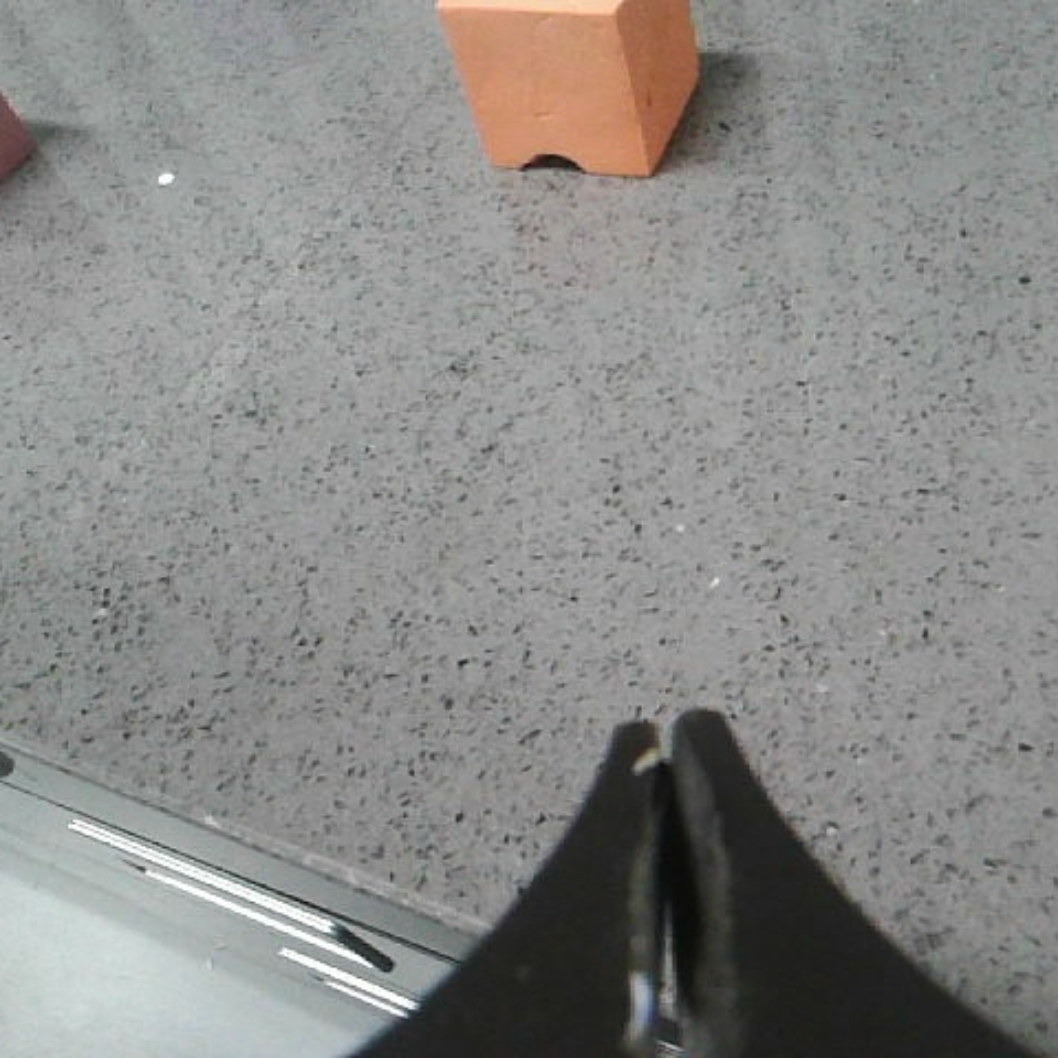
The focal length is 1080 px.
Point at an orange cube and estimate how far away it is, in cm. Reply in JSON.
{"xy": [587, 82], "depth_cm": 34.8}
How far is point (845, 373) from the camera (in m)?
0.305
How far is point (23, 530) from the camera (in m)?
0.317
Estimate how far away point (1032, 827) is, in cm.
22.3
